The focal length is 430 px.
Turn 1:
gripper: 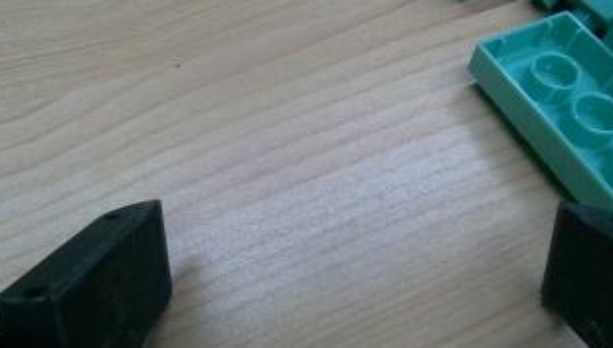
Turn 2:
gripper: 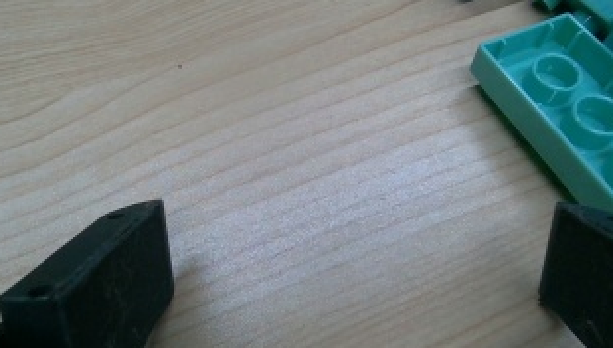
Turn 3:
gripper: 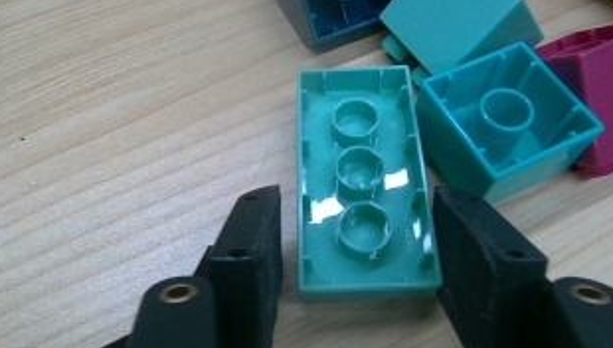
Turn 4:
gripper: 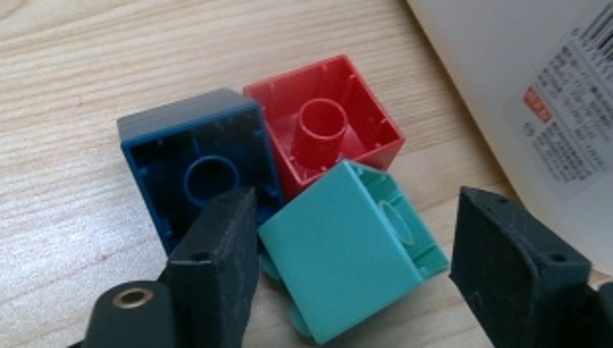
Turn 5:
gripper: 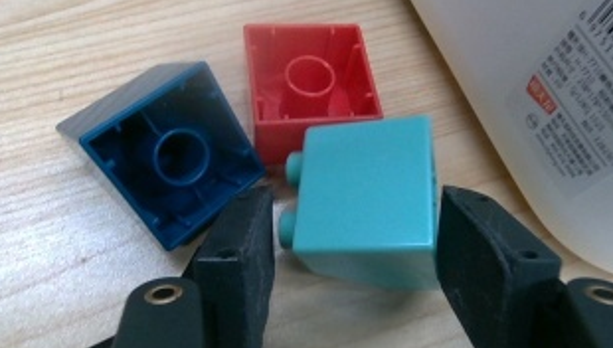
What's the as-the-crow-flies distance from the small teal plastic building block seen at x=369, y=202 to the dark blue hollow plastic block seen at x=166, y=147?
around 4.8 cm

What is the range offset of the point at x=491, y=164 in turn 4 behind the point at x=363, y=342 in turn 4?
around 3.2 cm

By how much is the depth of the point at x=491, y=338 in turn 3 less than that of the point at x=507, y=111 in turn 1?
4.6 cm

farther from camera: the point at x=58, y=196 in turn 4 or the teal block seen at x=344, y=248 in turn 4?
the point at x=58, y=196 in turn 4

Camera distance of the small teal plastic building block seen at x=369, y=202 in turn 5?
around 8.1 cm

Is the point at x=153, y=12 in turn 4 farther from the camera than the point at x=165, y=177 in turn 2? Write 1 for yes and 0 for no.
1

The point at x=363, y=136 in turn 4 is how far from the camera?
around 12.3 cm

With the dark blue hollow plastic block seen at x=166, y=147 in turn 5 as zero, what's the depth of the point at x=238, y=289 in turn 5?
around -3.2 cm

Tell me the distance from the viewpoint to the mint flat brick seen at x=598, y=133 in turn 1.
around 10.2 cm

